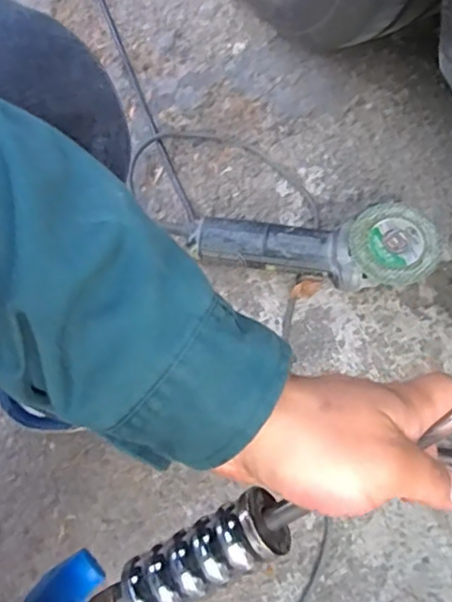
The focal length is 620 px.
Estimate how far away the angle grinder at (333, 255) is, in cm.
72.1
